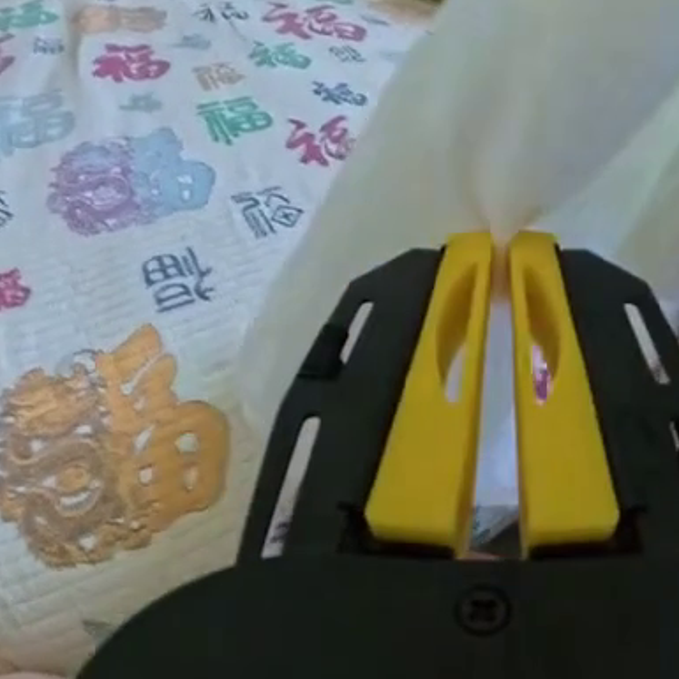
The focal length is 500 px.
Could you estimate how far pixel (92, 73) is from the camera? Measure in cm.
About 64.9 centimeters from the camera.
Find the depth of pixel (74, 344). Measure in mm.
Its depth is about 414 millimeters.
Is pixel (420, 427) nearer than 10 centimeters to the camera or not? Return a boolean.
True
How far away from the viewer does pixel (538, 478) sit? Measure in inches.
It's roughly 2.7 inches from the lens.
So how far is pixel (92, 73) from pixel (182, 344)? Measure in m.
It comes to 0.502 meters.
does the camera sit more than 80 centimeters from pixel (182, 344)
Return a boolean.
False
